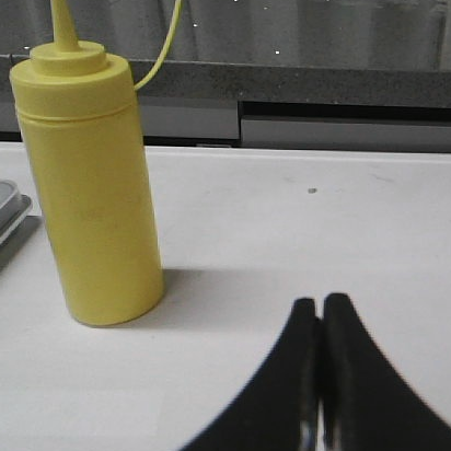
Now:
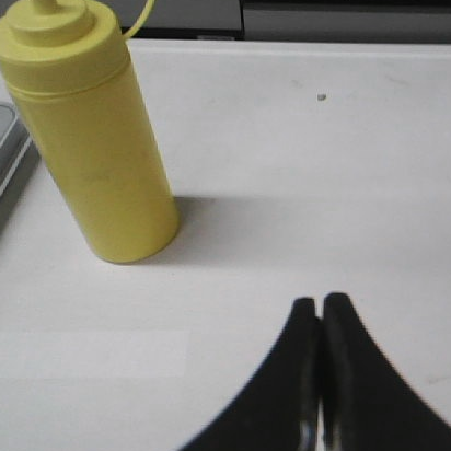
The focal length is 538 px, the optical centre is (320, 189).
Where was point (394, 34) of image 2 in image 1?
[380, 143]
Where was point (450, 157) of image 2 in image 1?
[439, 238]
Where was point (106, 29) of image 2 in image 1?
[119, 68]
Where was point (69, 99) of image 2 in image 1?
[75, 125]
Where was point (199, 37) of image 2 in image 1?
[198, 145]
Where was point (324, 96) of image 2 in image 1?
[315, 190]
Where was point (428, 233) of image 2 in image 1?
[421, 302]
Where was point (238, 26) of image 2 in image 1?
[235, 136]
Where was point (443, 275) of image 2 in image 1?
[439, 340]
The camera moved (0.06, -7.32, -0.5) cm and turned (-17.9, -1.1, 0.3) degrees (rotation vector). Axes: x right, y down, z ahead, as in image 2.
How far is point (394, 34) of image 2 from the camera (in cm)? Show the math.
Match in image 1: (380, 143)
Lens distortion: small
With the camera's turn undone = (380, 143) rotated by (17.9, 1.1, -0.3) degrees = (395, -38)
Disparity in y = -38 − 34 = -72 px
Pixels from centre = -38 − 189 = -227 px
Depth = (focal length × move down − pixels from centre × move ahead) ÷ disparity = (538 × (-7.32) − (-227) × (-0.5)) ÷ (-72) = (-3938.16 − 113.5) ÷ (-72) = -4051.66 ÷ (-72) = 56.3 cm
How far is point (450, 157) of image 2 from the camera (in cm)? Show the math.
Match in image 1: (439, 238)
Lens distortion: small
With the camera's turn undone = (439, 238) rotated by (17.9, 1.1, -0.3) degrees = (452, 67)
Disparity in y = 67 − 157 = -90 px
Pixels from centre = 67 − 189 = -122 px
Depth = (focal length × move down − pixels from centre × move ahead) ÷ disparity = (538 × (-7.32) − (-122) × (-0.5)) ÷ (-90) = (-3938.16 − 61) ÷ (-90) = -3999.16 ÷ (-90) = 44.4 cm
